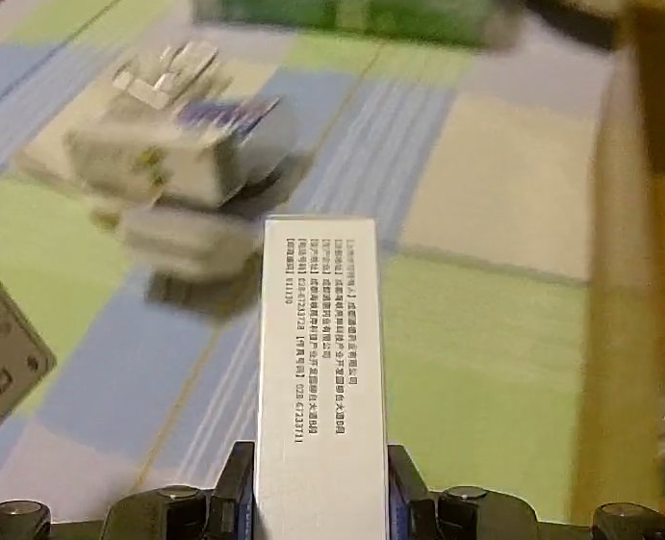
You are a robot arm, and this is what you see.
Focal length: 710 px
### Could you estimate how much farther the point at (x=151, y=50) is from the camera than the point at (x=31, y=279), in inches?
About 7.2 inches

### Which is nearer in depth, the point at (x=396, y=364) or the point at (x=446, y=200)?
The point at (x=396, y=364)

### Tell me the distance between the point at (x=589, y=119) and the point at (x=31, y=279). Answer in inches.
About 15.8 inches

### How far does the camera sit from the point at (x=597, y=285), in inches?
About 14.2 inches

